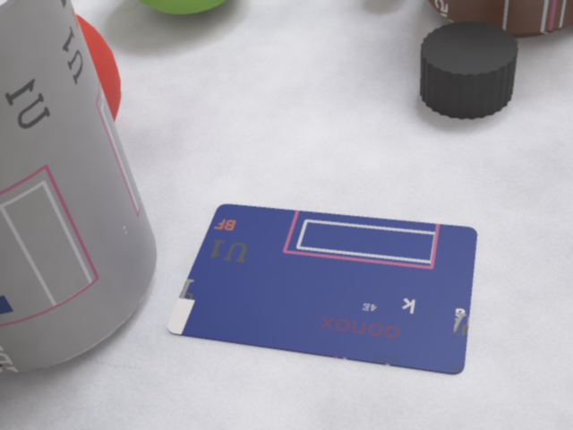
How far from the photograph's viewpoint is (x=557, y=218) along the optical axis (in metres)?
0.235

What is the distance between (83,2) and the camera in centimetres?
36.7

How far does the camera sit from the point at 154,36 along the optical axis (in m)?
0.338

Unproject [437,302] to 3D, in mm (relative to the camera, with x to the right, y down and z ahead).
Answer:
(44, 25, 217)

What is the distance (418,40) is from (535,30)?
0.046m

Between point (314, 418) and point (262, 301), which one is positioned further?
point (262, 301)

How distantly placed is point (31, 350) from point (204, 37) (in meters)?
0.175

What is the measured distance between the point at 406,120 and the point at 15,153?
153 mm

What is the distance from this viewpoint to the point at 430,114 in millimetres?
277

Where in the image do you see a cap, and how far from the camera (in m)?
(467, 69), 0.261 m

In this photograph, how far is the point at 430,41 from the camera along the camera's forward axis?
275 mm

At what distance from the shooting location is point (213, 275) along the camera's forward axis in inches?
9.20

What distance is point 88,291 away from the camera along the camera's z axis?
20.3 centimetres

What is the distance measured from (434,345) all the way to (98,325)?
9.4cm

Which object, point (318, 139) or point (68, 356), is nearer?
point (68, 356)

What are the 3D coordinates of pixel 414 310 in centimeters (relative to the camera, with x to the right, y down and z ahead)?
(3.7, 2.7, 21.6)

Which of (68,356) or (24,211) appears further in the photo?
(68,356)

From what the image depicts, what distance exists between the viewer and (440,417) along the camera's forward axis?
0.192 metres
